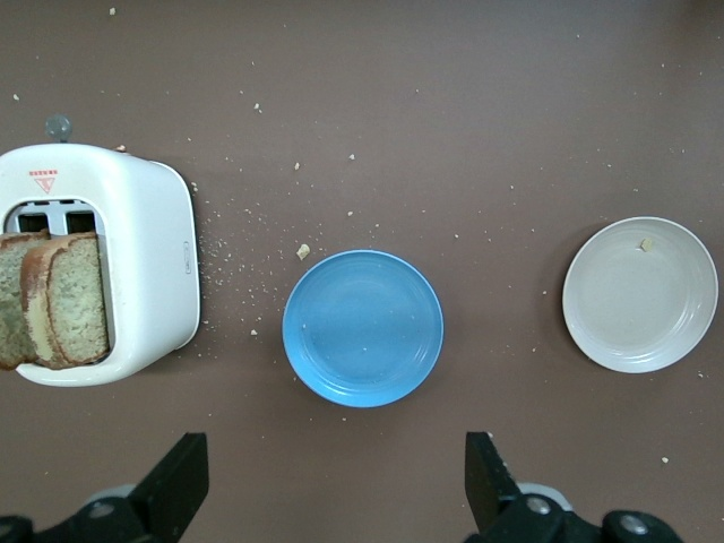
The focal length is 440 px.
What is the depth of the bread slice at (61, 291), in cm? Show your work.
Physical size ≈ 10.3 cm
Opposite edges: (56, 239), (70, 367)
Size in the image = √((70 − 56)² + (367 − 239)²) = 129 px
Distance from the camera = focal length × physical size ÷ size in the image = 440 × 10.3 ÷ 129 = 35.1 cm
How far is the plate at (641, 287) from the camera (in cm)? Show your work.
Physical size ≈ 19.7 cm
Opposite edges: (640, 217), (640, 372)
Size in the image = 372 − 217 = 155 px
Distance from the camera = focal length × physical size ÷ size in the image = 440 × 19.7 ÷ 155 = 55.9 cm
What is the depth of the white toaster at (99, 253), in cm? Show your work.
Physical size ≈ 21.4 cm
Opposite edges: (88, 145), (113, 380)
Size in the image = √((113 − 88)² + (380 − 145)²) = 236 px
Distance from the camera = focal length × physical size ÷ size in the image = 440 × 21.4 ÷ 236 = 39.9 cm
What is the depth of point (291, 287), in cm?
55.6
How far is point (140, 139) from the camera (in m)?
0.533
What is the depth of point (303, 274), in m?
0.555
